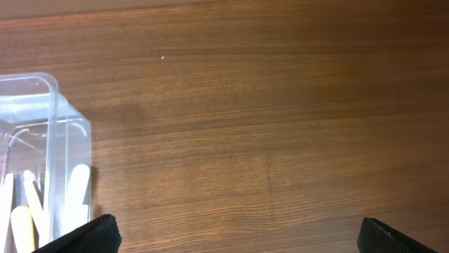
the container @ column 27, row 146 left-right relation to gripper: Left
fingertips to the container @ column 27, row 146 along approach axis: 8.8 inches
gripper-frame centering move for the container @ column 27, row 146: 11.3 inches left, then 3.1 inches down
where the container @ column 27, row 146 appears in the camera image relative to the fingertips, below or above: Above
